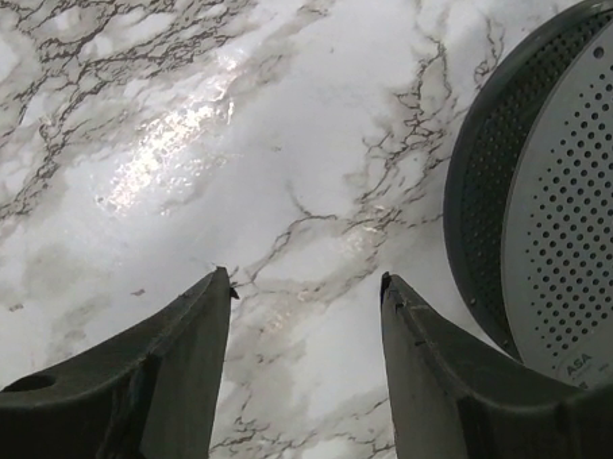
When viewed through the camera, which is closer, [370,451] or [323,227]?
[323,227]

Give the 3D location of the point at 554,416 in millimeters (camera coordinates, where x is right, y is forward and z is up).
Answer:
(20, 41, -15)

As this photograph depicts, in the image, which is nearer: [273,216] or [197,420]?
[197,420]

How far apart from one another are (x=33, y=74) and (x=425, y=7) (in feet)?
0.549

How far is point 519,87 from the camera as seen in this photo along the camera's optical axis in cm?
23.3

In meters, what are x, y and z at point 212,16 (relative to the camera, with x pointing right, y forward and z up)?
(-0.039, 0.219, 0.088)

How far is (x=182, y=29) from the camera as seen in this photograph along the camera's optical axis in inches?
8.64

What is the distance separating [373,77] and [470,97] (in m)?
0.046

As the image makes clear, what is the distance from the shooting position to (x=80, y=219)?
0.769 feet

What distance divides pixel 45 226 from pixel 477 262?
0.198m

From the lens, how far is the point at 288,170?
0.777 feet

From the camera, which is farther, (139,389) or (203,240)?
(203,240)

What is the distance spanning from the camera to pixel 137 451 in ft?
0.257

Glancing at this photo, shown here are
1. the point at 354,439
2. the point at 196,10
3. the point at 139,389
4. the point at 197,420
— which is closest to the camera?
the point at 139,389

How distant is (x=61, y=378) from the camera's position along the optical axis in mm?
79

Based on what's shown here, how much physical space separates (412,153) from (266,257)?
0.082 meters

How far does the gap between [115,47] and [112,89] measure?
0.67 inches

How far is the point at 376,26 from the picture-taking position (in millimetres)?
225

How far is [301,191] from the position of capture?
239mm

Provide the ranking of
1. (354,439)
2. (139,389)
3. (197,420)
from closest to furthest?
1. (139,389)
2. (197,420)
3. (354,439)

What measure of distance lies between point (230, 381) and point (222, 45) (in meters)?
0.155

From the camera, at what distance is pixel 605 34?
0.168 metres

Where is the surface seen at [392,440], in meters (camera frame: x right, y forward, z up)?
(0.045, 0.274, -0.110)
